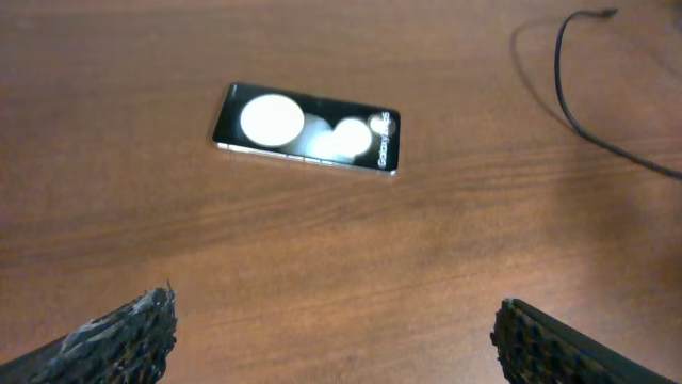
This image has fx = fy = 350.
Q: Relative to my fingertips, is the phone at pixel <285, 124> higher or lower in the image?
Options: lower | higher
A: higher
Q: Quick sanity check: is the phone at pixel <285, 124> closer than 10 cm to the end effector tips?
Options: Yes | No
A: No
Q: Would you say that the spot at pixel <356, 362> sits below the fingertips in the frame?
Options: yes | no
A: yes
